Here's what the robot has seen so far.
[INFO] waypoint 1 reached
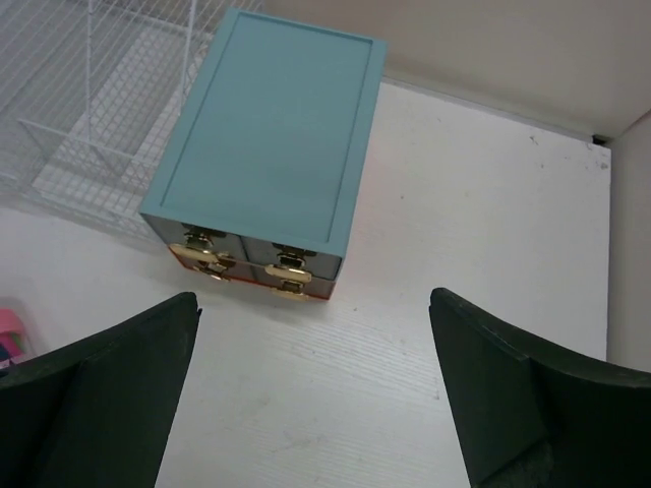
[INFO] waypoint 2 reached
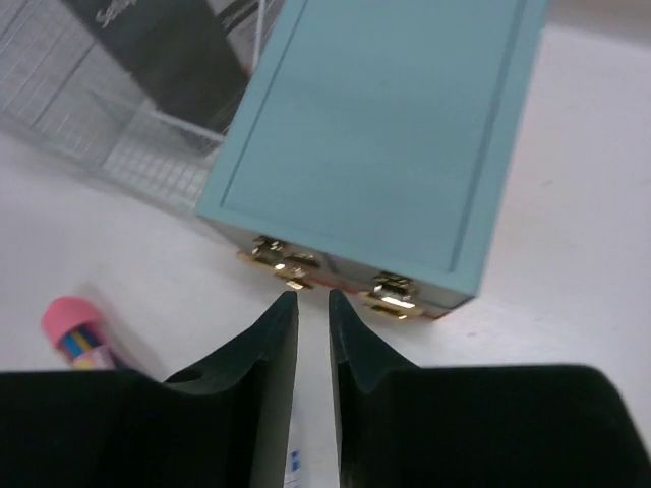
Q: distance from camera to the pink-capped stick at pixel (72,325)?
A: The pink-capped stick at pixel (72,325) has a depth from the camera of 33.8 cm.
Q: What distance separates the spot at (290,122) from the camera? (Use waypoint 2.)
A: The range from the camera to the spot at (290,122) is 24.2 cm.
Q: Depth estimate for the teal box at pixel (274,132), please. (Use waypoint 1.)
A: Along the camera's viewing axis, the teal box at pixel (274,132) is 34.2 cm out.
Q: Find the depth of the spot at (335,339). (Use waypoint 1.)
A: The depth of the spot at (335,339) is 42.8 cm.
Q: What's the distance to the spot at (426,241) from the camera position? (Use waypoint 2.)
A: The camera is separated from the spot at (426,241) by 21.2 cm.
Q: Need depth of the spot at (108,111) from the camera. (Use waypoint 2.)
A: From where the picture was taken, the spot at (108,111) is about 43.6 cm away.
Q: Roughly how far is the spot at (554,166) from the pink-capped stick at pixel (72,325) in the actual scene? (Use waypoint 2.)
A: Going straight from the spot at (554,166) to the pink-capped stick at pixel (72,325) covers 44.8 cm.
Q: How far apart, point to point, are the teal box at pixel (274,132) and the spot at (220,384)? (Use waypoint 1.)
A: The distance of the teal box at pixel (274,132) from the spot at (220,384) is about 25.1 cm.
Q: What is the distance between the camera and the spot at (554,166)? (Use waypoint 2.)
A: The spot at (554,166) is at a depth of 36.5 cm.
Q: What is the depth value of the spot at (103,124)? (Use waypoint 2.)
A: The distance from the camera to the spot at (103,124) comes out to 43.7 cm.
